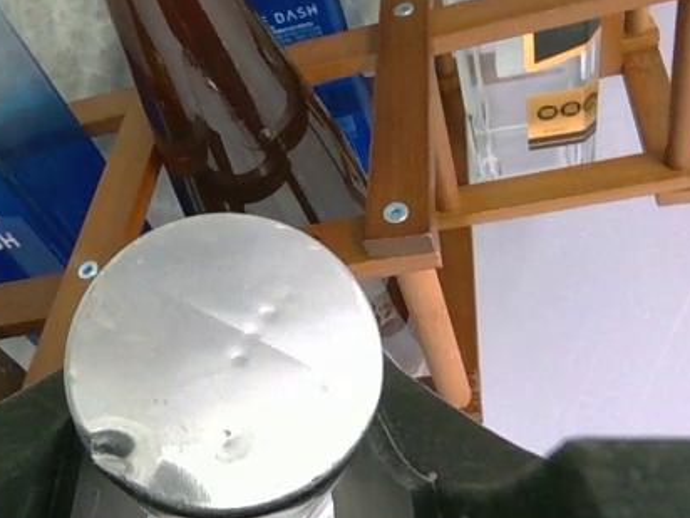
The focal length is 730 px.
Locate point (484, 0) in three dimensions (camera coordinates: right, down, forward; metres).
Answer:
(0.054, -0.100, 0.286)

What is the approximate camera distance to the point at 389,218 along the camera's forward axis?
21.8cm

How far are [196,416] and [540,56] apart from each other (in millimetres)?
301

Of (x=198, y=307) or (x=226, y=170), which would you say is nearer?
(x=198, y=307)

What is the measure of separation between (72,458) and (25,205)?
0.683ft

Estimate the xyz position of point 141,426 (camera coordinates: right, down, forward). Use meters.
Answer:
(-0.021, 0.017, 0.073)

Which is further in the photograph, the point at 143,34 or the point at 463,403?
the point at 463,403

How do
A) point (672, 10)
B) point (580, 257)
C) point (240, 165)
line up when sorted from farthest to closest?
1. point (580, 257)
2. point (672, 10)
3. point (240, 165)

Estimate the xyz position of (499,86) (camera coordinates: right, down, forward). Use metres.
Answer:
(0.073, -0.083, 0.355)

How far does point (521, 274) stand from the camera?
0.533 m

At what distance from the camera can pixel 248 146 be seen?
25.6cm

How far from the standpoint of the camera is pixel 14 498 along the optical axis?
0.206 ft

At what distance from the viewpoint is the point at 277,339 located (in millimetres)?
77

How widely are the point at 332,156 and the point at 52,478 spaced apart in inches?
8.43

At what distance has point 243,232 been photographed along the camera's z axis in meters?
0.082

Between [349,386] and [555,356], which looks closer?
[349,386]

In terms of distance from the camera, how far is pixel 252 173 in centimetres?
26.3

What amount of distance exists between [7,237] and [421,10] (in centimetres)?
18.2

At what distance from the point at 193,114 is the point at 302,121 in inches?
1.64

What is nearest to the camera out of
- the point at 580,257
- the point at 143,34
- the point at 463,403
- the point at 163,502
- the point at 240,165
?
the point at 163,502

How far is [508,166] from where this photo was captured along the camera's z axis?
39.0cm

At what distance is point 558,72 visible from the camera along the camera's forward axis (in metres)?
0.342
